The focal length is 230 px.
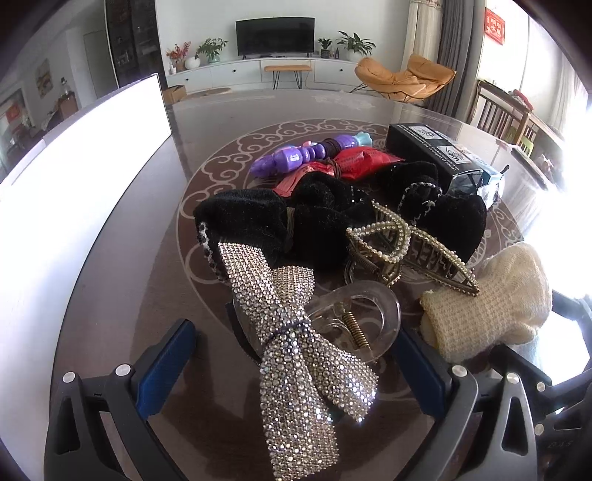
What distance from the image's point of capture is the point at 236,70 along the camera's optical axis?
190.6cm

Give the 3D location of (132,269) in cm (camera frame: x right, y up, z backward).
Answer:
(-11.1, -1.1, -13.2)

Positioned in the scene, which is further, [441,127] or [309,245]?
[441,127]

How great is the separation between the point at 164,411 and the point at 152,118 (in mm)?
299

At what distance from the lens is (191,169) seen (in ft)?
0.650

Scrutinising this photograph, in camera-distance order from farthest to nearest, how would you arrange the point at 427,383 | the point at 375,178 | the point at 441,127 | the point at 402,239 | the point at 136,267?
1. the point at 441,127
2. the point at 375,178
3. the point at 136,267
4. the point at 402,239
5. the point at 427,383

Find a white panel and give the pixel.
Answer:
(74, 178)

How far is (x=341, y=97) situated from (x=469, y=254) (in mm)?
384

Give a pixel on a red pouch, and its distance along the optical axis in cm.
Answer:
[355,159], 15.8 cm

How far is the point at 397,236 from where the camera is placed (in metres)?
0.113

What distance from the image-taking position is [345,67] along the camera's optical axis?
1828 millimetres

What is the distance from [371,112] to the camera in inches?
11.98

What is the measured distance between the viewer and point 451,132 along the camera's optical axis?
0.978ft

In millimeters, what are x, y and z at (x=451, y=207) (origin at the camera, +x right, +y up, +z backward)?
(106, 31, -119)

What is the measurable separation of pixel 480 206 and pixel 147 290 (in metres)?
0.228

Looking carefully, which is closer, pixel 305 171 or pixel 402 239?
pixel 402 239

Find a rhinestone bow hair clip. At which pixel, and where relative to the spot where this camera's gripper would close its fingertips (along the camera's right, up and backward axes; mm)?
(296,348), offset (2, 8, 69)

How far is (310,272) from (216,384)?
72 millimetres

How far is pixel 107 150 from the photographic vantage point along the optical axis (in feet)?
0.478

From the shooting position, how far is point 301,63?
6.000ft
